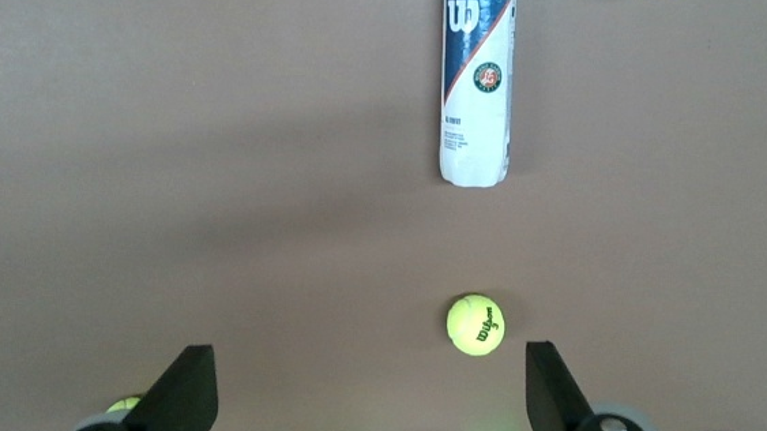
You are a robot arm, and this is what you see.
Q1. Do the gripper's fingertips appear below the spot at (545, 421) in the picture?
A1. No.

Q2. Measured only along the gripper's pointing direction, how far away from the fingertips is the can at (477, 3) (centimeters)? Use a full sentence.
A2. To be level with the can at (477, 3), the gripper must still advance 36 cm.

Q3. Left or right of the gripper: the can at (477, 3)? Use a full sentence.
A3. From the hand's current position, the can at (477, 3) is to the right.

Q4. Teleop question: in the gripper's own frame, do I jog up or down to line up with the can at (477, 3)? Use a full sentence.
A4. In the gripper frame, the vertical direction toward the can at (477, 3) is up.

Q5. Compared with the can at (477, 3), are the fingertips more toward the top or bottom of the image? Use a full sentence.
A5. The fingertips are nearer the bottom of the image than the can at (477, 3).

